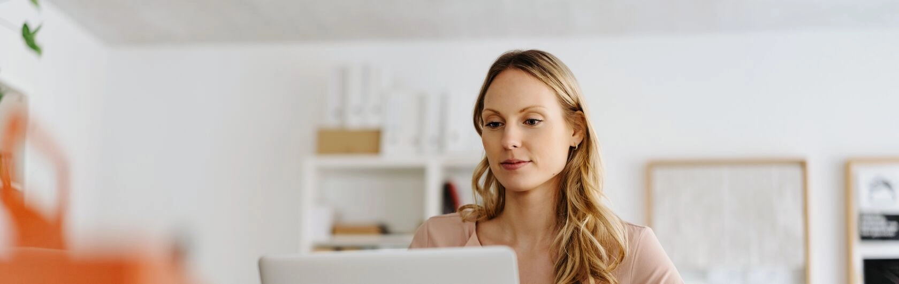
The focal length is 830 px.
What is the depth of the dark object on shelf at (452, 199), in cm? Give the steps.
Endpoints: (451, 181), (452, 213)
True size ~ 14.4 cm
Apparent size = sqrt((452 - 451)**2 + (213 - 181)**2) = 32 px
Depth = focal length * true size / apparent size = 830 * 14.4 / 32 = 373.5 cm
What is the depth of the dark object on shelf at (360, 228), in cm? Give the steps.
Endpoints: (331, 229), (388, 229)
True size ~ 26.5 cm
Apparent size = 388 - 331 = 57 px
Depth = focal length * true size / apparent size = 830 * 26.5 / 57 = 385.9 cm
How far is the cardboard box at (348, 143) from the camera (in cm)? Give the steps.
Endpoints: (316, 141), (381, 142)
True size ~ 30.4 cm
Apparent size = sqrt((381 - 316)**2 + (142 - 141)**2) = 65 px
Depth = focal length * true size / apparent size = 830 * 30.4 / 65 = 388.2 cm
